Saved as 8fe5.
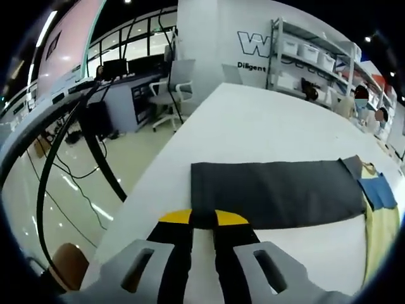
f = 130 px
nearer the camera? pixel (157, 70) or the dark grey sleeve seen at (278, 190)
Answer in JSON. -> {"value": "dark grey sleeve seen at (278, 190)"}
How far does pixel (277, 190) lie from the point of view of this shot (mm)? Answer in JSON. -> {"value_mm": 146}
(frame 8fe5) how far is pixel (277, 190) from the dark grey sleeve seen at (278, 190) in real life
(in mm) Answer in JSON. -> {"value_mm": 3}
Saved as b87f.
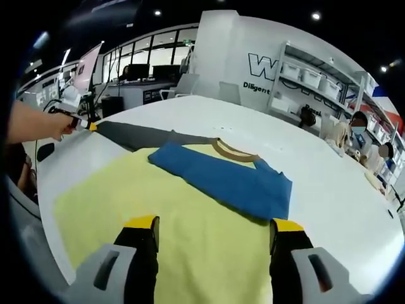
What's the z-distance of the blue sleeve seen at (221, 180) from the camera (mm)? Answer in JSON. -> {"value_mm": 241}
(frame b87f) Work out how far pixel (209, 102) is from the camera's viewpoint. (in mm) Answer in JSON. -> {"value_mm": 840}
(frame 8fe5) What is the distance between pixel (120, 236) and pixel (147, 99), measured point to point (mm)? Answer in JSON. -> {"value_mm": 1980}
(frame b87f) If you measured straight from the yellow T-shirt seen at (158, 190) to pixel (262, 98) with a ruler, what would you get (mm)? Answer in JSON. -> {"value_mm": 2596}
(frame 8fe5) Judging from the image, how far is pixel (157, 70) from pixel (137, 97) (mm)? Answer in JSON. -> {"value_mm": 718}
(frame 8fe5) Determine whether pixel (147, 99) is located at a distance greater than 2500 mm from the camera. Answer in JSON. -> {"value": false}
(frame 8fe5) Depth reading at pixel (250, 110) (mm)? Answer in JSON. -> {"value_mm": 378}
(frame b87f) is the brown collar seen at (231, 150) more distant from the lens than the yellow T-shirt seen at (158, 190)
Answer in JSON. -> {"value": true}
